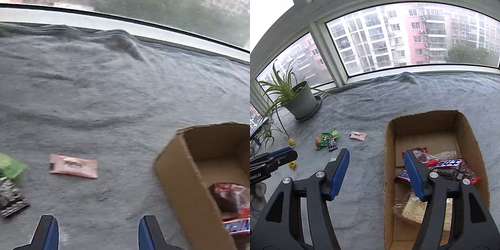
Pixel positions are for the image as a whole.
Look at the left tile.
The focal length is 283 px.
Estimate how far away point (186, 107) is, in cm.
44.0
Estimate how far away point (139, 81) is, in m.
0.439
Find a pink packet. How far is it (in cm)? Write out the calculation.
Pixel: (73, 166)
Edges: (49, 163), (98, 169)
Size in pixels = √((98 − 49)² + (169 − 163)²) = 49 px
Physical size ≈ 5.2 cm
Depth = focal length × physical size / size in pixels = 283 × 5.2 / 49 = 30.0 cm
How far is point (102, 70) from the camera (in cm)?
42.3
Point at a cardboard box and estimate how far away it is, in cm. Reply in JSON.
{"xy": [178, 185], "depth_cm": 28.8}
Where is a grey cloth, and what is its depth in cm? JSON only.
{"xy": [58, 93], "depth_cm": 35.7}
